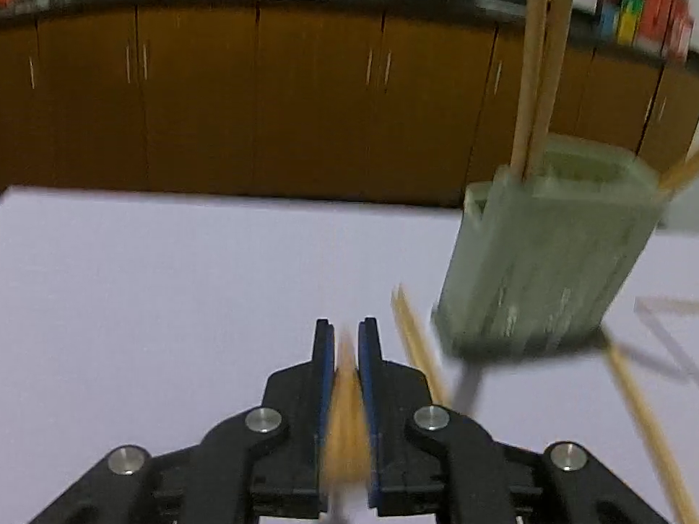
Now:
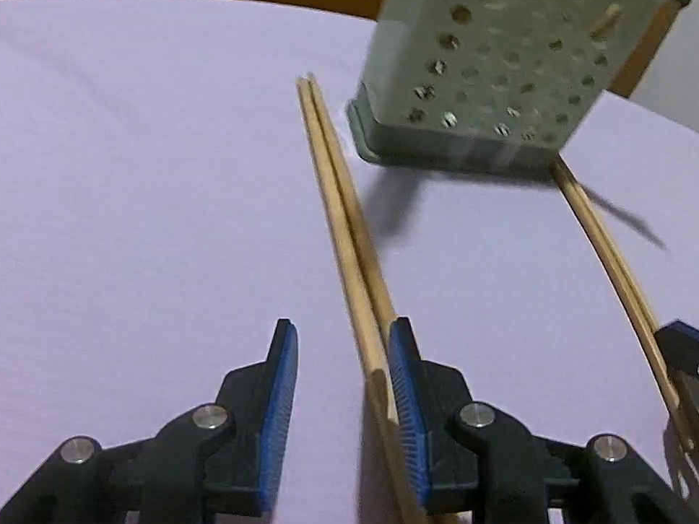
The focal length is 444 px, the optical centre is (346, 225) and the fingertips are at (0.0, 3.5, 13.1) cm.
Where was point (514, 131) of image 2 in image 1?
[562, 317]
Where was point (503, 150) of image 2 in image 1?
[553, 335]
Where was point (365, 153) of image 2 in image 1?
[449, 351]
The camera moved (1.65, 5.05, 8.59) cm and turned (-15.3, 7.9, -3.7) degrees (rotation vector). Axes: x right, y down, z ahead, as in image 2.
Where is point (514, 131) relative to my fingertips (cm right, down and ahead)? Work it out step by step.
Match in image 1: (562, 317)
Lens distortion: too large to triangulate
Depth by eye ≈ 23.5 cm
Right of the camera ≈ 9.5 cm
Down from the camera ≈ -5.3 cm
Offset = (right, down, depth) - fingertips = (9.5, -5.3, 23.5) - (0.0, 3.5, 13.1) = (9.5, -8.8, 10.4) cm
Would closing now pinch that exact spot? no
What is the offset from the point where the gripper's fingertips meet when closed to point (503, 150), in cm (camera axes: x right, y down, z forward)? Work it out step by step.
Match in image 1: (553, 335)
Lens distortion: too large to triangulate
Depth by eye ≈ 24.6 cm
Right of the camera ≈ 9.2 cm
Down from the camera ≈ -4.4 cm
Offset = (right, down, depth) - fingertips = (9.2, -4.4, 24.6) - (0.0, 3.5, 13.1) = (9.2, -7.9, 11.5) cm
Would closing now pinch that exact spot? no
